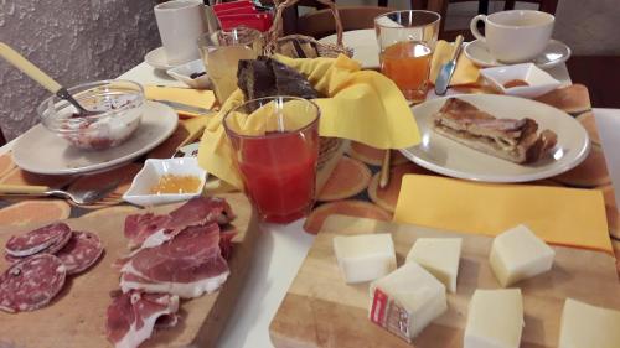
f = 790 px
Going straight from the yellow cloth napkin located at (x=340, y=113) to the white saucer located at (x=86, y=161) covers twenty-eight centimetres.
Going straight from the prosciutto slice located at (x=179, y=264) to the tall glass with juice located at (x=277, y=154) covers fourteen centimetres.
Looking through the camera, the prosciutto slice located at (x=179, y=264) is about sixty-three centimetres away.
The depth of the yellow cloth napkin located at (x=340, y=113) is seventy-four centimetres.
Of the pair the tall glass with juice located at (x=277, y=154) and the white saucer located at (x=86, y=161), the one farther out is the white saucer.
